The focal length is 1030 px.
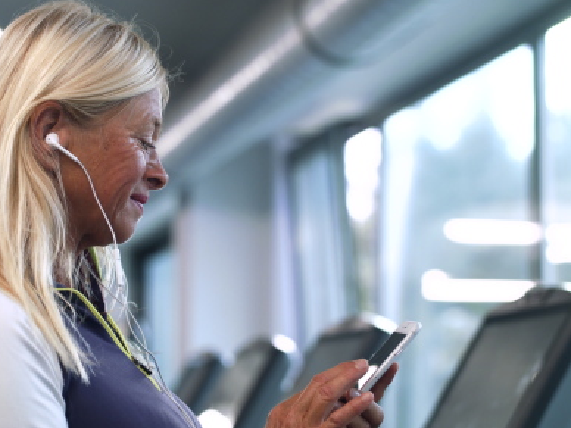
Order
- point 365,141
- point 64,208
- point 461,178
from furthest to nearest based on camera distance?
point 365,141 > point 461,178 > point 64,208

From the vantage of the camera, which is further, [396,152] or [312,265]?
[312,265]

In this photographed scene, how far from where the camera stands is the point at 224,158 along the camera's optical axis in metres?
7.12

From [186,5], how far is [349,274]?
249cm

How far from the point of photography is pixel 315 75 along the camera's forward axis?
4.80m

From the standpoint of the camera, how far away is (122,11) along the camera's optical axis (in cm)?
588

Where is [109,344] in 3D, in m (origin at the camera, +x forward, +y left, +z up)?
(1.43, 0.24, -0.18)

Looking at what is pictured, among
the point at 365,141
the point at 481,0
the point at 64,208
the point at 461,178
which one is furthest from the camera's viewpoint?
the point at 365,141

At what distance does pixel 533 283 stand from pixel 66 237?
3897mm

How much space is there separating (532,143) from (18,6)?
2875 mm

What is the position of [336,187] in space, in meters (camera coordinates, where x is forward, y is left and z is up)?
(7.62, -0.37, 0.19)

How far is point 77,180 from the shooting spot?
1430 millimetres

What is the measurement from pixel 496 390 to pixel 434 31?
2847mm

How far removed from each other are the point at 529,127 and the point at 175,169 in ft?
10.1

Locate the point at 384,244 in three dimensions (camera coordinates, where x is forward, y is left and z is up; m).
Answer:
(6.73, -0.64, -0.20)

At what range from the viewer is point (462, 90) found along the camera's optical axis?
5.90 meters

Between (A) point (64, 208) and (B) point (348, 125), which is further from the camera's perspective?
(B) point (348, 125)

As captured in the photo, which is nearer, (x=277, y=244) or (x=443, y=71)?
(x=443, y=71)

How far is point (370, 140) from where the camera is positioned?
715 cm

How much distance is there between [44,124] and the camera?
1.39 m

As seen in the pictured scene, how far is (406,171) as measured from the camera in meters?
6.52

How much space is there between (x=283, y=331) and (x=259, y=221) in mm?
1014

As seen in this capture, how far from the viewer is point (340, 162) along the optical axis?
7.55 m
